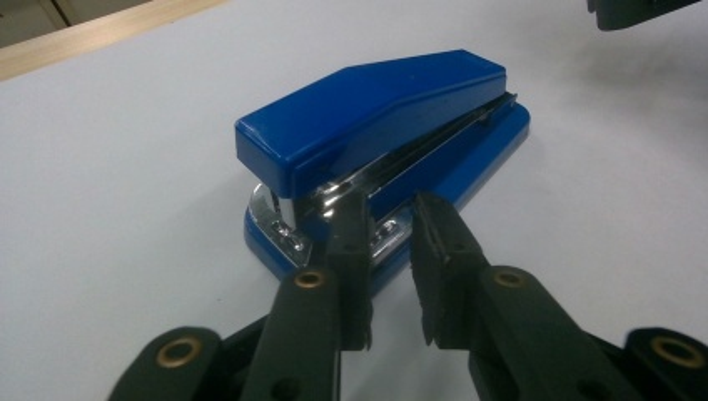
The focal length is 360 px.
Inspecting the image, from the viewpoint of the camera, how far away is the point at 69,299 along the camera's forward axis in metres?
0.12

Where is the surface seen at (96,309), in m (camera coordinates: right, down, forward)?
(-0.087, 0.037, 0.121)

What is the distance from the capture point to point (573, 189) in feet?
0.50

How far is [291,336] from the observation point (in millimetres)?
57

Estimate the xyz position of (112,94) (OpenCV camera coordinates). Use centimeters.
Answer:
(-13.2, -5.8, 19.7)

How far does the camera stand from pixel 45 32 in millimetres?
1042

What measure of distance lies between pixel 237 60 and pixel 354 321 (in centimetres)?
19.2

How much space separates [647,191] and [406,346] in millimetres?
125

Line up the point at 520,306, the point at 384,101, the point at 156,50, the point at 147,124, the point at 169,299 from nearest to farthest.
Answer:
1. the point at 520,306
2. the point at 384,101
3. the point at 169,299
4. the point at 147,124
5. the point at 156,50

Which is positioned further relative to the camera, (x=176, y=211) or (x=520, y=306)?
(x=176, y=211)

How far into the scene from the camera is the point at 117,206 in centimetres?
14.9

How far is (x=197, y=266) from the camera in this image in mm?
132

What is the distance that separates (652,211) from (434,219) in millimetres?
116

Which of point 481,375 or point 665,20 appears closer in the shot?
point 481,375

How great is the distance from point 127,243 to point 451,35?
21.6 cm

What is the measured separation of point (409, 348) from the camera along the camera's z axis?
0.371 feet

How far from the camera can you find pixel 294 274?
7.0 centimetres

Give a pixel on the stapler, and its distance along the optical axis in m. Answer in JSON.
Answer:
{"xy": [376, 126], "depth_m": 0.101}
